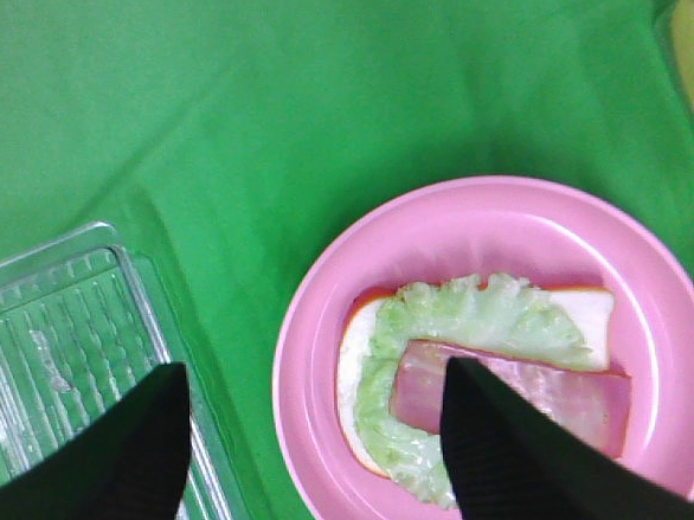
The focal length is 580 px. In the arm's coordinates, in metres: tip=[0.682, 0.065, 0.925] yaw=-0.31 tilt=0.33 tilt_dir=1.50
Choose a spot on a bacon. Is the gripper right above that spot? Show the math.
Bacon: at (590, 403)
Spot straight below the gripper: (334, 295)
Offset right in the picture ≈ 0.120 m
Offset up in the picture ≈ -0.044 m
Picture right, in the arm's axes = (cos(yaw), sin(yaw)) = (cos(-0.31), sin(-0.31)) = (0.952, -0.305)
Picture up, in the arm's axes = (-sin(yaw), cos(yaw)) = (0.305, 0.952)
Move = offset right * picture right + offset up * picture up = 0.120 * (0.952, -0.305) + (-0.044) * (0.305, 0.952) = (0.101, -0.078) m
Goal = tip + move = (0.682, 0.065) + (0.101, -0.078) = (0.783, -0.013) m
Distance to move = sqrt(0.101^2 + (-0.078)^2) = 0.128 m
Lined up (within 0.02 m)? 0.128 >= 0.02, so no
